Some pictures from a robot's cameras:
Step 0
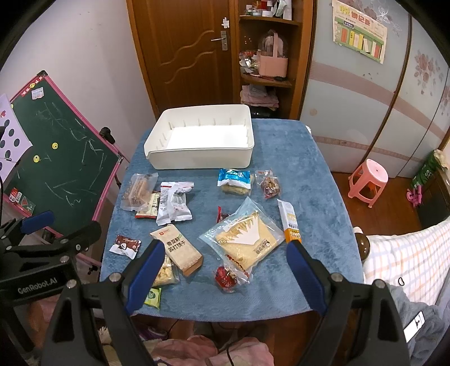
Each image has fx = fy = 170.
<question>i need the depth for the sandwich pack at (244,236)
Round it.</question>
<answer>35 centimetres.</answer>
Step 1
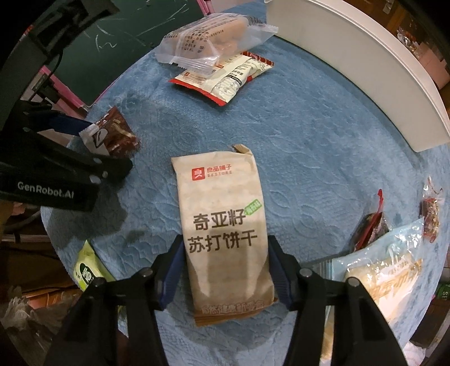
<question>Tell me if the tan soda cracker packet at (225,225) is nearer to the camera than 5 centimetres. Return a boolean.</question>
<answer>False</answer>
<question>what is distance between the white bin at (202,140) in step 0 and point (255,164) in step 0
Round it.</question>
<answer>21 centimetres.</answer>
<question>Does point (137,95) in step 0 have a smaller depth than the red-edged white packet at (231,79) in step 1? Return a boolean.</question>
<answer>False</answer>
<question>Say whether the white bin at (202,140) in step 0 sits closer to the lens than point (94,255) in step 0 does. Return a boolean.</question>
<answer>True</answer>
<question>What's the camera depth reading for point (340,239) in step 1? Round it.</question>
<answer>12 centimetres.</answer>
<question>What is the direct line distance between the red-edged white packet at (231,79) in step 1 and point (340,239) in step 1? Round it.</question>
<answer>17 centimetres.</answer>
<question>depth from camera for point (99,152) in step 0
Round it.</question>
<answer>64 centimetres.</answer>
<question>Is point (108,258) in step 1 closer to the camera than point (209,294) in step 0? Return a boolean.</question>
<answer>True</answer>
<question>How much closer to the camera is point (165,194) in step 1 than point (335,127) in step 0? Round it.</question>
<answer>84 centimetres.</answer>
